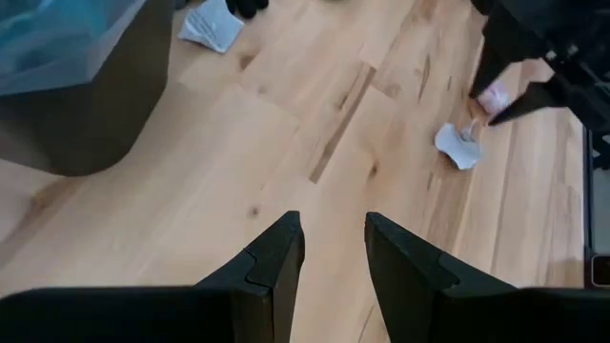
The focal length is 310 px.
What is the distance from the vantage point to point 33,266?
0.722 feet

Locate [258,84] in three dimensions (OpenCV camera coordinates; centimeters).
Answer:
(-5.4, -10.1, 34.2)

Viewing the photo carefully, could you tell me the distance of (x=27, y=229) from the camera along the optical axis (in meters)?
0.226

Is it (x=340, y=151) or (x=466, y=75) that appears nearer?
(x=340, y=151)

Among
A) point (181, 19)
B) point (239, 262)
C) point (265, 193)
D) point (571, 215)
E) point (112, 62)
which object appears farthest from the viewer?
point (571, 215)

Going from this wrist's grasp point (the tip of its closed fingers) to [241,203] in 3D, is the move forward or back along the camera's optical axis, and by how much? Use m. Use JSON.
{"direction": "forward", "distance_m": 0.177}

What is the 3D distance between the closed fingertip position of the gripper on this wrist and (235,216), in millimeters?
188

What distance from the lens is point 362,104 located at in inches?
15.07

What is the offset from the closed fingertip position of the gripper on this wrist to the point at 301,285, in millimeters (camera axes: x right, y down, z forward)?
(-15, 80, 168)

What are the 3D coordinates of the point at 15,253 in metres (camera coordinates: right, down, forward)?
(-0.209, 0.057, 0.219)

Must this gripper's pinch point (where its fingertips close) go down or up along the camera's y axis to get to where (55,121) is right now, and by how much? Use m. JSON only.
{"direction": "up", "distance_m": 0.050}

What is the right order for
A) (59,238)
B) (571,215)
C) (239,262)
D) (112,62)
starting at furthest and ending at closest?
(571,215)
(59,238)
(112,62)
(239,262)

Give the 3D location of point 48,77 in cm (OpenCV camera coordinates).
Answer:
(-10.1, -3.8, 11.9)

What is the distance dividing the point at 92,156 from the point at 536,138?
0.578 meters

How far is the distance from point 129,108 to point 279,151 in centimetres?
14.1

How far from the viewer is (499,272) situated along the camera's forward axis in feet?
1.170

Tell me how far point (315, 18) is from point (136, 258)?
356 mm

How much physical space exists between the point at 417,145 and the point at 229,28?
26.4cm

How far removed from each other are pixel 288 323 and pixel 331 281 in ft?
0.706

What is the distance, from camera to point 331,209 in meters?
0.315

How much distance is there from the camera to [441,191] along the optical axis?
373mm

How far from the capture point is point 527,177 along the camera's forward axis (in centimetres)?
43.6

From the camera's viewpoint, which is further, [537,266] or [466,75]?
[466,75]

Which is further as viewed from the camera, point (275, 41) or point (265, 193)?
point (275, 41)

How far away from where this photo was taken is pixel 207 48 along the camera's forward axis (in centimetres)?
33.7

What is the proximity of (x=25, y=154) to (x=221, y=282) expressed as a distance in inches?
9.42

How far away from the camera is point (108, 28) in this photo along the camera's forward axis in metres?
0.122
